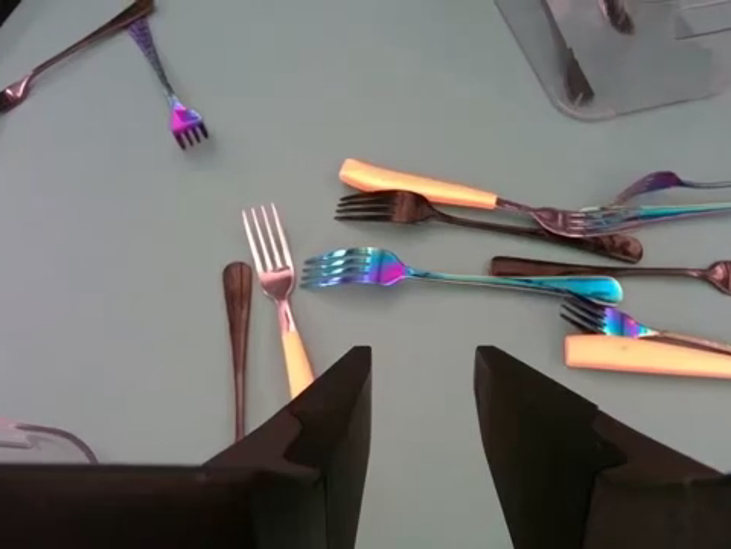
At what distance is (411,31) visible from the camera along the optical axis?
428mm

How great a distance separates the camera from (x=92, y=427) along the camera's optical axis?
28.7 cm

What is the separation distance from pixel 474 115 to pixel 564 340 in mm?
188

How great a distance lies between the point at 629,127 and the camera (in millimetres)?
368

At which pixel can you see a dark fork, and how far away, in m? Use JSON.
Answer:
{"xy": [238, 343], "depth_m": 0.304}

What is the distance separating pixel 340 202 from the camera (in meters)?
0.349

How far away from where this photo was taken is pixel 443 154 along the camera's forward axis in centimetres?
36.5

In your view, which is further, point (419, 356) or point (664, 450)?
point (419, 356)

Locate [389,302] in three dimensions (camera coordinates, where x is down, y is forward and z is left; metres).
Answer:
(0.018, 0.312, -0.015)

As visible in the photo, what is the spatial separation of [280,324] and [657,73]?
356 mm

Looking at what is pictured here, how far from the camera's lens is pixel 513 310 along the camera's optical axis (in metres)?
0.306

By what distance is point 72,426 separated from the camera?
28.8 cm

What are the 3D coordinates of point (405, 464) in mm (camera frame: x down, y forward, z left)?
(104, 268, -22)

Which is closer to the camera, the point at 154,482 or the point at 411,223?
the point at 154,482

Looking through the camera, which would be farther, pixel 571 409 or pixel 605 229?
pixel 605 229

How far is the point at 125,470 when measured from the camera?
3.5 centimetres

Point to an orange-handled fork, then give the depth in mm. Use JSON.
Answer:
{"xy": [284, 311], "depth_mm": 311}

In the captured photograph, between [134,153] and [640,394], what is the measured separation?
0.386 m

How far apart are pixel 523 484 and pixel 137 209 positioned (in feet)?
1.134
